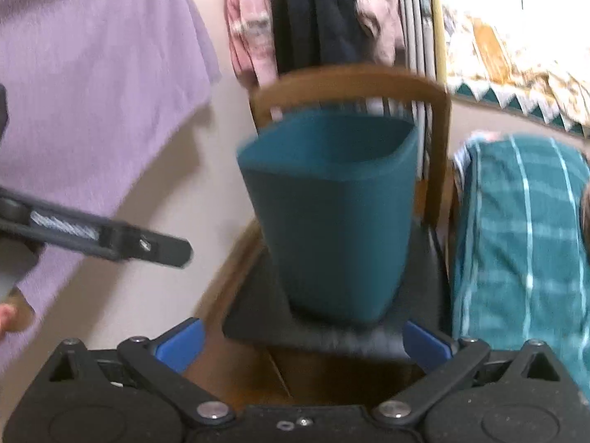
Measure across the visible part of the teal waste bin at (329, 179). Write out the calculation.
Physical span ≈ 34.9 cm
Edge pixels: (312, 312), (332, 110)
Span in the image = √((332 − 312)² + (312 − 110)²) = 203 px
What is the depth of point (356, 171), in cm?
30.1
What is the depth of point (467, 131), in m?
1.395
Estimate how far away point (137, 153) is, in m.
0.585
